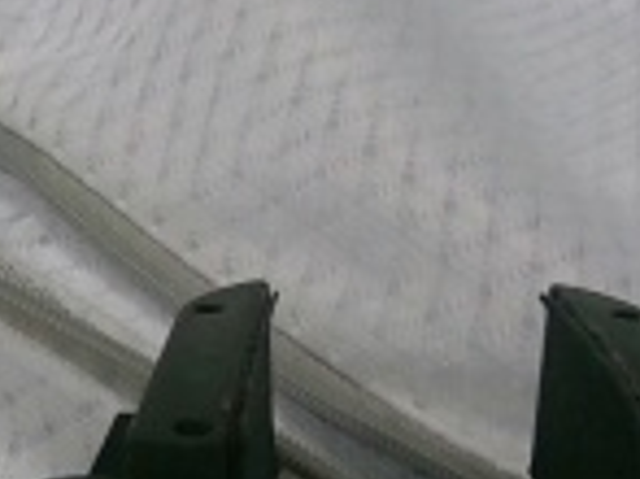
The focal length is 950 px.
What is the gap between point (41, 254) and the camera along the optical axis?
0.130 metres

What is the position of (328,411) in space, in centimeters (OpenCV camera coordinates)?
(0.1, 2.0, 10.7)

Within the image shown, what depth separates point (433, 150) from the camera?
0.147 m

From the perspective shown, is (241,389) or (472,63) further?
(472,63)

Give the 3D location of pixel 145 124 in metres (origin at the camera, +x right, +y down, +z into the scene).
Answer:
(-0.028, -0.018, 0.155)

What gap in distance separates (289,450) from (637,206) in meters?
0.077

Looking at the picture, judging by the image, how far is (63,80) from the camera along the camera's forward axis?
16.3 cm

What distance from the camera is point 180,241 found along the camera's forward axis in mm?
141

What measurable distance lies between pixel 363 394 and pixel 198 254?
4.0 cm

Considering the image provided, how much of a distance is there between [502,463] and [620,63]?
0.094 m

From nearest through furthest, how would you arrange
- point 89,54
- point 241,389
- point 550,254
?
1. point 241,389
2. point 550,254
3. point 89,54

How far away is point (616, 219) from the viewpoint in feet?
0.487

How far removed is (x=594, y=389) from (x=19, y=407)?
0.207ft

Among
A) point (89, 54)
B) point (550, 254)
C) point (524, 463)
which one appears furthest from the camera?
point (89, 54)

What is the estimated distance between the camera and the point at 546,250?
0.455 ft

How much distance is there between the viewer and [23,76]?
165 mm

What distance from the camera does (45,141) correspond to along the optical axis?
0.505 ft

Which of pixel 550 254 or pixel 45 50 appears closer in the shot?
pixel 550 254

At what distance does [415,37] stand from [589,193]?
0.135 feet

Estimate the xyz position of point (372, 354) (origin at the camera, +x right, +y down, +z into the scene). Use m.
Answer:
(0.007, 0.016, 0.126)

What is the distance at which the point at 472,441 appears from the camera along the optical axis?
4.18 inches
